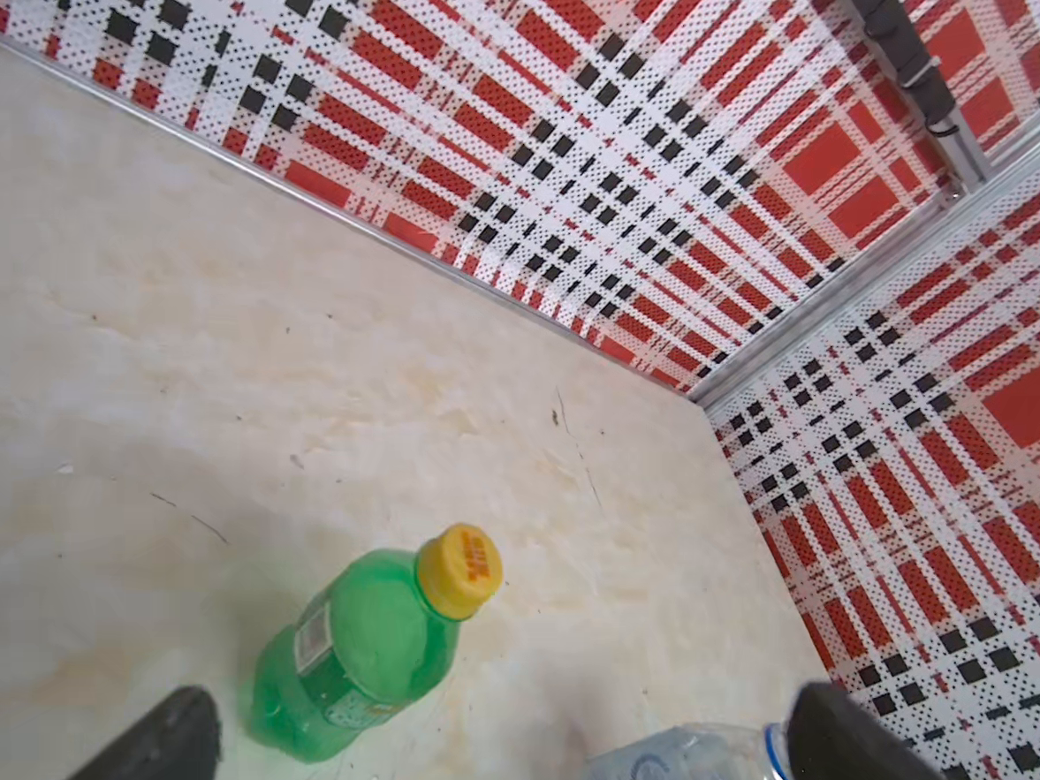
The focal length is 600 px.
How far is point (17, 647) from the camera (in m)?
0.253
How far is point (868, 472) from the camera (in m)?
0.776
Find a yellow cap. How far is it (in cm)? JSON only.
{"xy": [462, 570], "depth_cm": 21.8}
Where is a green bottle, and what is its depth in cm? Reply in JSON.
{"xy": [360, 662], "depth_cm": 23.1}
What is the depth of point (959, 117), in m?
0.652
